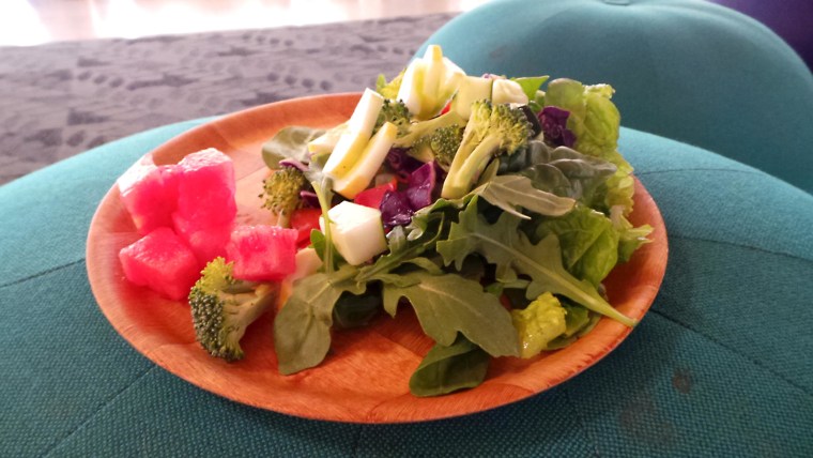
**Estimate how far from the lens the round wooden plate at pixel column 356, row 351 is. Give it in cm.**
34.7

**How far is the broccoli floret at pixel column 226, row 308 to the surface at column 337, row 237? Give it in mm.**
55

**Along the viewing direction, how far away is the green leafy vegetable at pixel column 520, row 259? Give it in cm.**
35.2

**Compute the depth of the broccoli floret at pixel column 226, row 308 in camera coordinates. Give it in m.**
0.336

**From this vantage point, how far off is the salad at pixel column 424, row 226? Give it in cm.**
34.7

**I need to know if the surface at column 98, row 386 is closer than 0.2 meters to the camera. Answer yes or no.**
No

